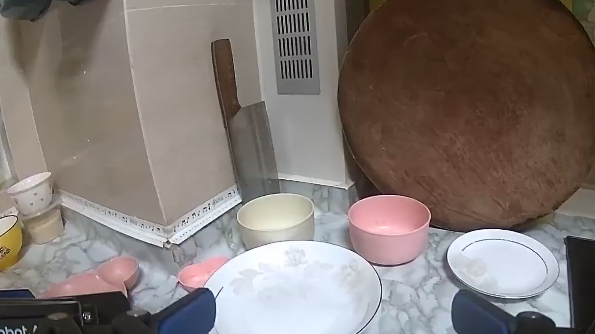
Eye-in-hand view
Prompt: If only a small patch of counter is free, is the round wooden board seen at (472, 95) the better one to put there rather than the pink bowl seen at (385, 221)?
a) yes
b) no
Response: b

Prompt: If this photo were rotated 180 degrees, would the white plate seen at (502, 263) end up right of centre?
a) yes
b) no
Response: b

